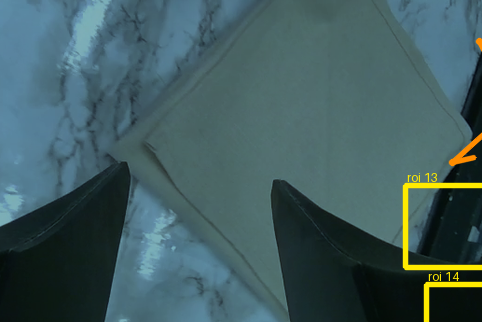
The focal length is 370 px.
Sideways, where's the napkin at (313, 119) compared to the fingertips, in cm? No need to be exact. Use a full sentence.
The horizontal offset in the image from the tool tip to the napkin at (313, 119) is 9 cm right.
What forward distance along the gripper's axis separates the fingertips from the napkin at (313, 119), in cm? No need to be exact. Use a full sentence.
The approach depth from the fingertips to the napkin at (313, 119) is about 12 cm.
